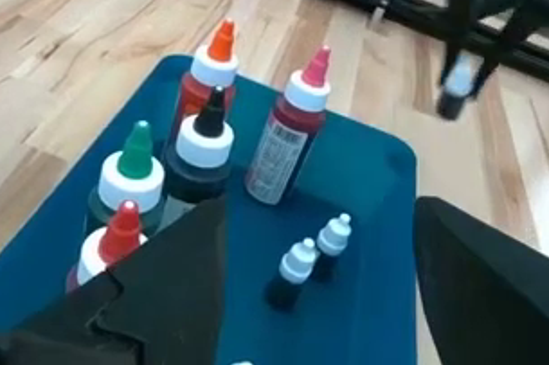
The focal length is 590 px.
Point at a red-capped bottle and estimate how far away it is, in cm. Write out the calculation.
Pixel: (294, 123)
Edge pixels: (272, 113), (315, 135)
Size in the image = √((315 − 272)² + (135 − 113)²) = 48 px
True size ≈ 3.1 cm
Distance from the camera = focal length × true size / size in the image = 590 × 3.1 / 48 = 38.1 cm
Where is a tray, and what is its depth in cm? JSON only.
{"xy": [330, 351], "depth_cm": 33.1}
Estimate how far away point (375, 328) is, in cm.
32.0
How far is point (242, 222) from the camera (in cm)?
39.3
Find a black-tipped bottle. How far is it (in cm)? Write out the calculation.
Pixel: (198, 168)
Edge pixels: (164, 156), (227, 160)
Size in the image = √((227 − 164)² + (160 − 156)²) = 63 px
True size ≈ 3.2 cm
Distance from the camera = focal length × true size / size in the image = 590 × 3.2 / 63 = 30.0 cm
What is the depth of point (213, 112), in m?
0.291
